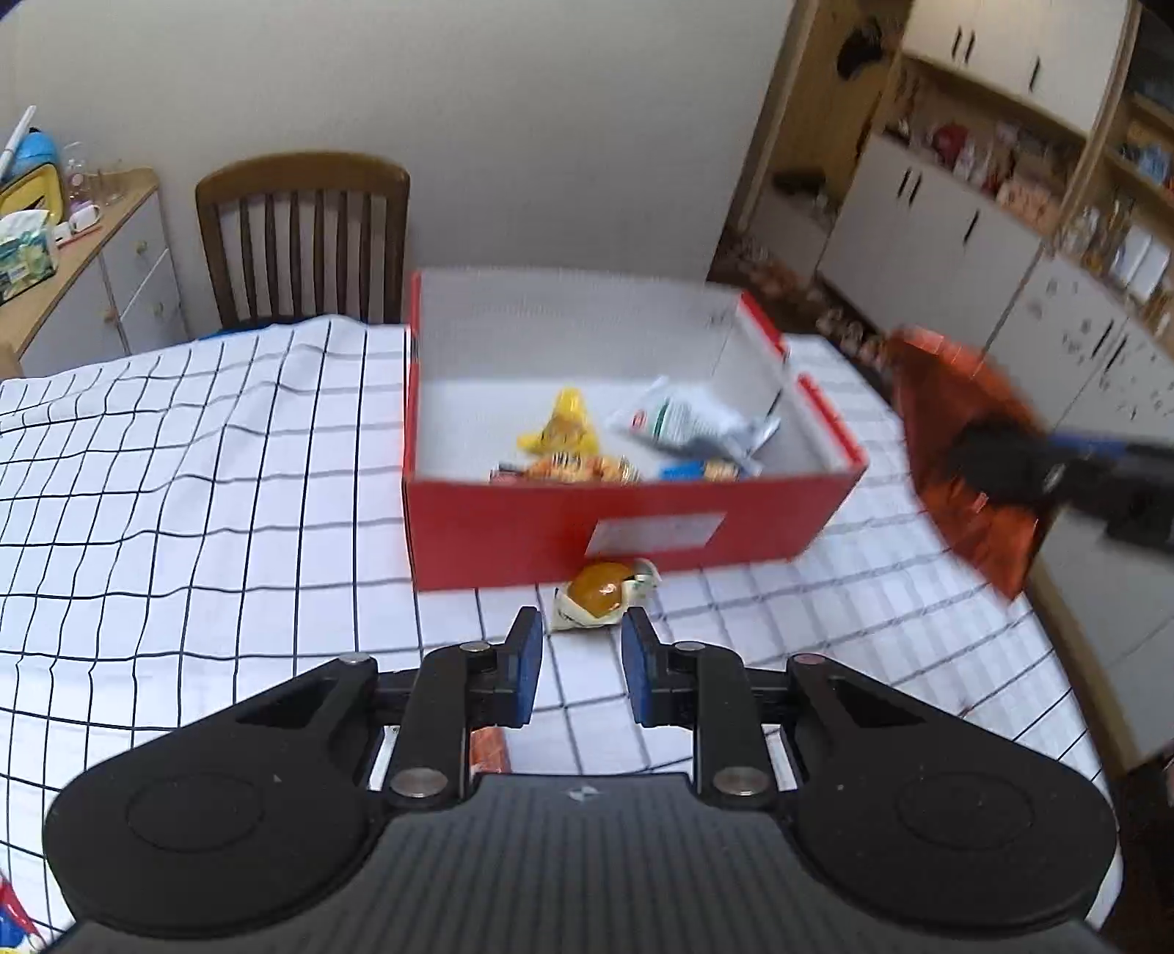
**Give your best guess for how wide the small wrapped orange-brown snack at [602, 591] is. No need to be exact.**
Roughly 4 cm.

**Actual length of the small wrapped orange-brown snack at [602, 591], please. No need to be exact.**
6 cm end to end.

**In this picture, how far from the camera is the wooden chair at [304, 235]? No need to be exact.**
Around 90 cm.

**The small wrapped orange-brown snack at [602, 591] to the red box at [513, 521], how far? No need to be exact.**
Around 7 cm.

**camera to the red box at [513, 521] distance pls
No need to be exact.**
It's 27 cm away.

